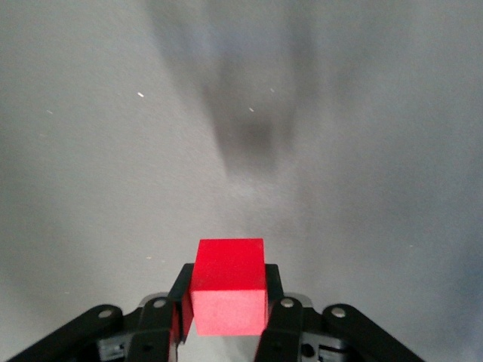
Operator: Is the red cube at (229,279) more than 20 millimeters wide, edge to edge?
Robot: yes
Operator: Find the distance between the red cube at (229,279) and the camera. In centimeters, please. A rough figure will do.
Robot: 13
